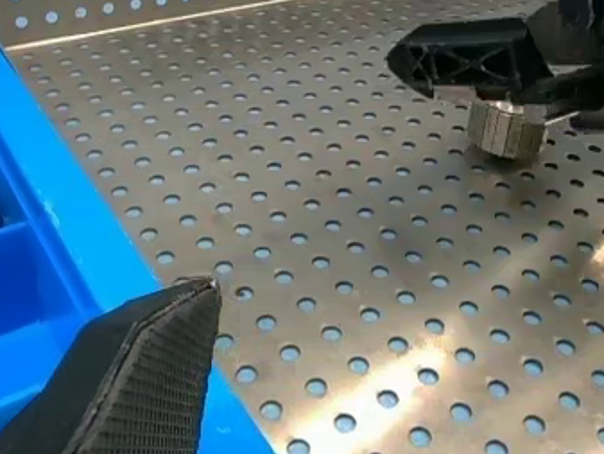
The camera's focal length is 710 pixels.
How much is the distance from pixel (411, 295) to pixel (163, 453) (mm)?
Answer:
201
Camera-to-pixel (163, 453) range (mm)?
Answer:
86
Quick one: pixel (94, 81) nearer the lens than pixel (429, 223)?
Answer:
nope
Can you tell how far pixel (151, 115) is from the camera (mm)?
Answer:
371
